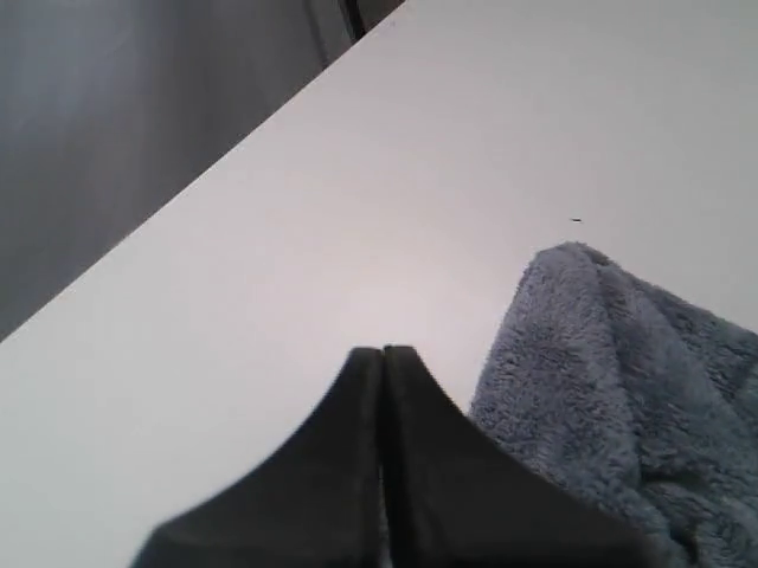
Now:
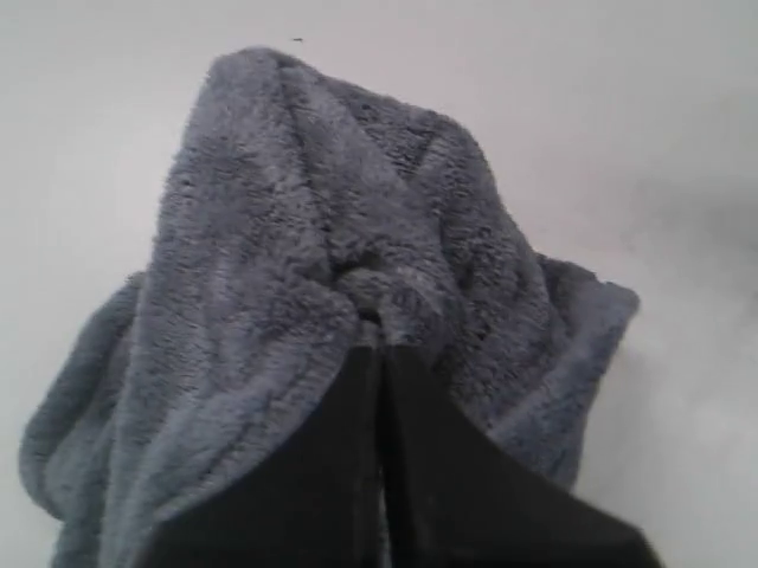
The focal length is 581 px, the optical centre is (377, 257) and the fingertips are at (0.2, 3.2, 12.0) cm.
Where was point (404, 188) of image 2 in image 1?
[730, 413]
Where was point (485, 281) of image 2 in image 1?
out of view
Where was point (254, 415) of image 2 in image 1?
out of view
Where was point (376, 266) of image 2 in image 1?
[692, 487]
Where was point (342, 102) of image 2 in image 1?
[658, 309]
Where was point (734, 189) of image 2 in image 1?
out of view
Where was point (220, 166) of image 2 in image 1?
[546, 354]
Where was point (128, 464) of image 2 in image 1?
out of view
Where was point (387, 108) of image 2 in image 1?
[705, 322]
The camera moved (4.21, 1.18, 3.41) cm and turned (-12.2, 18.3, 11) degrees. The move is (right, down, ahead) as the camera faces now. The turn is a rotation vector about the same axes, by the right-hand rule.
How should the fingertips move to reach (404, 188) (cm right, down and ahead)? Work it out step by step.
Match in image 1: (730, 413)
Lens distortion: small
Corrected for the turn = (730, 413) rotated by (12.2, -18.3, -11) degrees = (515, 231)
Shift in x = 515 - 404 = 111 px
Pixels from centre = 515 - 377 = 138 px
Depth = (focal length * move right - pixels from centre * move ahead) / shift = (581 * 4.21 - 138 * 3.41) / 111 = (2446.01 - 470.58) / 111 = 1975.43 / 111 = 17.8 cm
Right of the camera = (x - centre x) * depth / focal length = (404 - 377) * 17.8 / 581 = 0.8 cm
Down from the camera = (y - centre y) * depth / focal length = (188 - 257) * 17.8 / 581 = -2.1 cm
Offset = (right, down, depth) - fingertips = (0.8, -2.1, 17.8) - (0.2, 3.2, 12.0) = (0.6, -5.3, 5.8) cm
Is that point where the fingertips would close? no
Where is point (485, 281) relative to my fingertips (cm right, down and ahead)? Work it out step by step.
Match in image 1: out of view, so can't triangulate
Depth by eye: about 19.3 cm
Right of the camera = (x - centre x) * depth / focal length = (485 - 377) * 19.3 / 581 = 3.6 cm
Down from the camera = (y - centre y) * depth / focal length = (281 - 257) * 19.3 / 581 = 0.8 cm
Offset = (right, down, depth) - fingertips = (3.6, 0.8, 19.3) - (0.2, 3.2, 12.0) = (3.4, -2.4, 7.3) cm
Is that point where the fingertips would close? no
